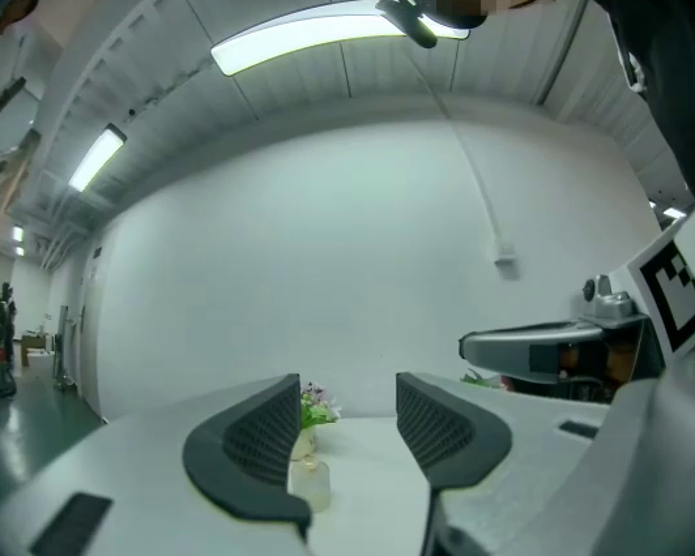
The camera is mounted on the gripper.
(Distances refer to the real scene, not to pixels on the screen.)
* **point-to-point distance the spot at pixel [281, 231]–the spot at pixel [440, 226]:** 702 mm
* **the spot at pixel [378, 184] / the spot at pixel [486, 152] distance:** 621 mm
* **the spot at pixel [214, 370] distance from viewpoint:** 803 mm
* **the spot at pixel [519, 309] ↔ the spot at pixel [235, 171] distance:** 1638 mm
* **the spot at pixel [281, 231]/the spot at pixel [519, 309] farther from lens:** The spot at pixel [281, 231]
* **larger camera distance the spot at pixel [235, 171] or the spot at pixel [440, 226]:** The spot at pixel [235, 171]
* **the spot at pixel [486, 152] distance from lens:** 787 mm
